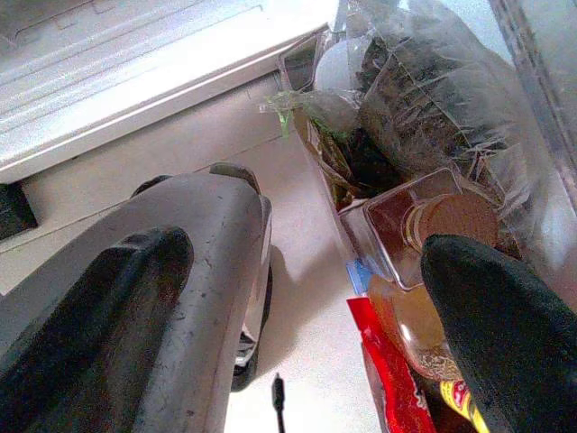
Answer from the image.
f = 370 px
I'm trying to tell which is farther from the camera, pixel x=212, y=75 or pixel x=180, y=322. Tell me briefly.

Pixel x=212, y=75 sits farther back.

